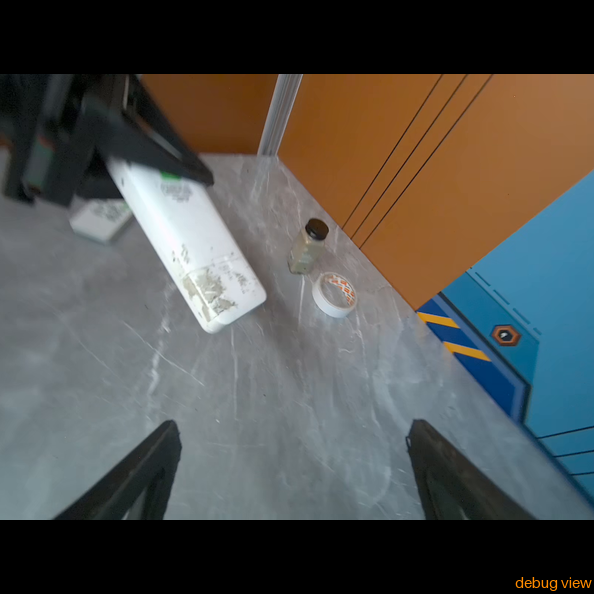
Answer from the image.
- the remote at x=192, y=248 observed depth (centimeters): 15
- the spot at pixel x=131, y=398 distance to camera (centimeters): 29
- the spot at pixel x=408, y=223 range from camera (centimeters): 57
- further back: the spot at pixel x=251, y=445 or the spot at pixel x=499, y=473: spot at pixel x=499, y=473
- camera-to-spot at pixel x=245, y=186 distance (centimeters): 60
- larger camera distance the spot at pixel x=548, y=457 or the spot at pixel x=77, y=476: spot at pixel x=548, y=457
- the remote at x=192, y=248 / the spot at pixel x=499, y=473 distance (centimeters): 61
